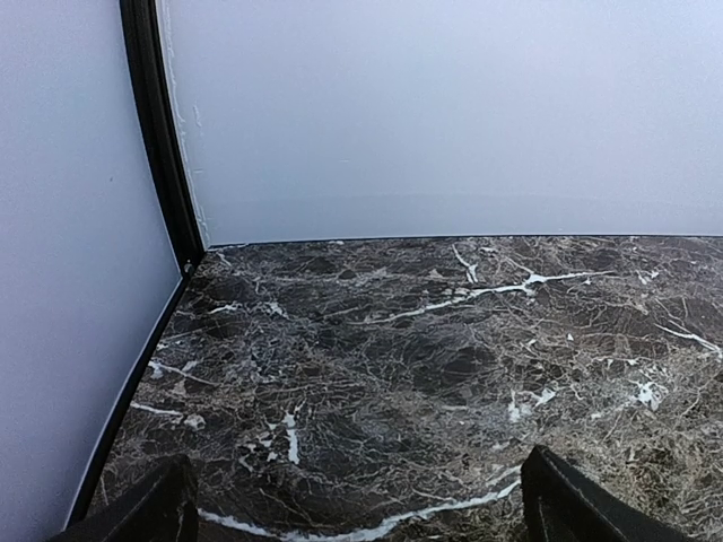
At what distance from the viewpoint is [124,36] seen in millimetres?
311

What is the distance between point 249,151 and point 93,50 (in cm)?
20.9

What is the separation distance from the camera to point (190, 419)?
0.24 m

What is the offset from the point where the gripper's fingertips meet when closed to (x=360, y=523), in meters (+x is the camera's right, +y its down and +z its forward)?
(0.002, 0.083, 0.089)

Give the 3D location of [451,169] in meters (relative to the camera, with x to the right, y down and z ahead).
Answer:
(0.114, -0.118, 0.424)

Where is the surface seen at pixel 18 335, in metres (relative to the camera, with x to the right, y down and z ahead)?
(-0.226, 0.043, 0.192)

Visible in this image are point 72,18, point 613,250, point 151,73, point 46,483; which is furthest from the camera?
point 613,250

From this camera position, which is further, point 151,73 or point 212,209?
point 212,209

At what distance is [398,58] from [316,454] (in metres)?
0.37

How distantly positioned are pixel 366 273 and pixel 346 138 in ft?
0.50

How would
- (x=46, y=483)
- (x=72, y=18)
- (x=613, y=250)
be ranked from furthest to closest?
(x=613, y=250) > (x=72, y=18) > (x=46, y=483)

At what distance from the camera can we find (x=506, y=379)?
25.9cm

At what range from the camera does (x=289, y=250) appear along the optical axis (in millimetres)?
423

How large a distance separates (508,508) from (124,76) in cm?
50.0

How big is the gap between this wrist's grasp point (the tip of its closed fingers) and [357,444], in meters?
0.14

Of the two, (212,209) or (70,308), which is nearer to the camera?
(70,308)

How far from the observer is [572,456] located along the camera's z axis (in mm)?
200

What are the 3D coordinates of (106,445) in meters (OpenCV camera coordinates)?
(-0.176, 0.124, 0.220)

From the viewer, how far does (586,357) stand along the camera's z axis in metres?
0.27

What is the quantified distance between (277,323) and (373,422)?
12.8 cm

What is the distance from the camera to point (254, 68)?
36.2 centimetres

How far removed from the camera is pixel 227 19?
13.02 inches

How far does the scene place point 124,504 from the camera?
0.06 meters

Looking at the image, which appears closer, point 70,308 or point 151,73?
point 70,308

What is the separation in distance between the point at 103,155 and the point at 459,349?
36.3 centimetres

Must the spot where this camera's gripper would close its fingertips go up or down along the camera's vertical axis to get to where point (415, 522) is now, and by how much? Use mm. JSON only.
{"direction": "down", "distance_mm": 82}

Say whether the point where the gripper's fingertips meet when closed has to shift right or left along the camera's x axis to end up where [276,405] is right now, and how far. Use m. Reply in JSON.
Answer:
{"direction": "left", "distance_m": 0.055}
